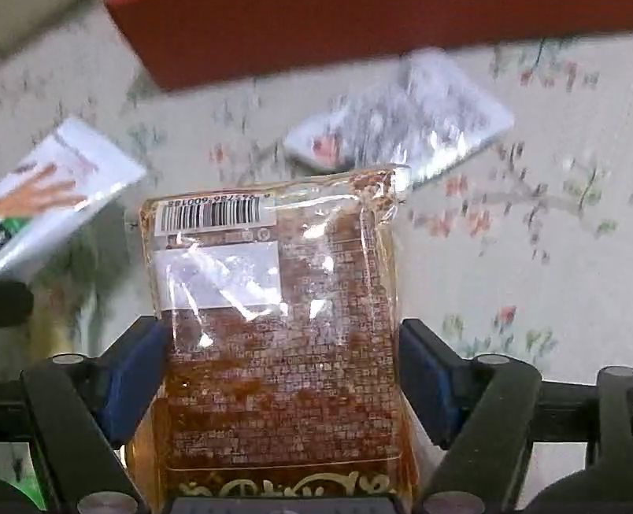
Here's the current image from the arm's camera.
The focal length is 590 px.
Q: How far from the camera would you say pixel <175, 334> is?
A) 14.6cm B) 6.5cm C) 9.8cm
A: A
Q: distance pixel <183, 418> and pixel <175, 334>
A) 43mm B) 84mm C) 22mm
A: C
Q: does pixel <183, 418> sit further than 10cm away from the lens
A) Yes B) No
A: A
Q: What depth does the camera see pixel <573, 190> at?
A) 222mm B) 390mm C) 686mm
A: A
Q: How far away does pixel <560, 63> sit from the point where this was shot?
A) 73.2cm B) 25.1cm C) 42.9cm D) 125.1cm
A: B
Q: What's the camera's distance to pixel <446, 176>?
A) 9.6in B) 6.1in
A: A
